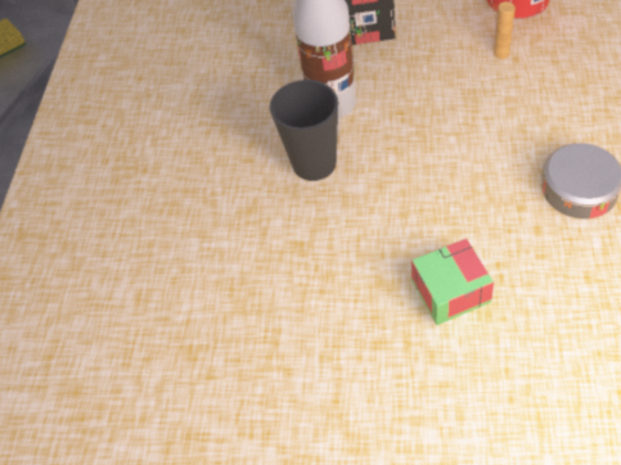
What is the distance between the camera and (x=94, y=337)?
0.82m

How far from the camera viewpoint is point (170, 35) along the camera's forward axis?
1065mm

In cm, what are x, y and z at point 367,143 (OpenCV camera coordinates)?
(6.6, -10.4, 92.3)

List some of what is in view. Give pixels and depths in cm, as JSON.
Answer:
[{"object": "cylinder", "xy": [504, 30], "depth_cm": 93.9}, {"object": "can", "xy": [581, 180], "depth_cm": 81.5}]

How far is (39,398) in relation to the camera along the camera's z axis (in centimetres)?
78.7

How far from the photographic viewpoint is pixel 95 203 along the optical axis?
916 millimetres

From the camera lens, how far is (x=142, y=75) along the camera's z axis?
102.7 cm

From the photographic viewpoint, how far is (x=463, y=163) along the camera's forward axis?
0.89m

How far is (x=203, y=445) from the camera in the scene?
74.0 centimetres

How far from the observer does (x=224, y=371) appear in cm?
77.9
